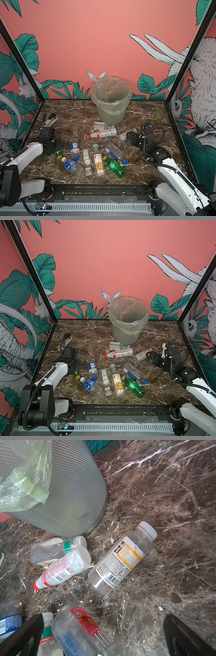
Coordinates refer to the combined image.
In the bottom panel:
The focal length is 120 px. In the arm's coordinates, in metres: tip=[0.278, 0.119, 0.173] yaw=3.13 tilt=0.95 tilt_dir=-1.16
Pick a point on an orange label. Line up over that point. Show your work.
Orange label: pixel (119, 562)
Going straight down, the gripper lands at: (145, 610)
Offset right in the picture ≈ -0.023 m
Offset up in the picture ≈ 0.076 m
Picture right, in the arm's axes = (cos(yaw), sin(yaw)) = (cos(3.13), sin(3.13)) = (-1.000, 0.012)
Picture up, in the arm's axes = (-sin(yaw), cos(yaw)) = (-0.012, -1.000)
Move = offset right × picture right + offset up × picture up = -0.023 × (-1.000, 0.012) + 0.076 × (-0.012, -1.000) = (0.022, -0.076) m
Target = tip + move = (0.278, 0.119) + (0.022, -0.076) = (0.300, 0.043) m
Length of the move = √(0.022² + (-0.076)²) = 0.079 m
Already lined up (within 0.02 m)? 0.079 ≥ 0.02, so no
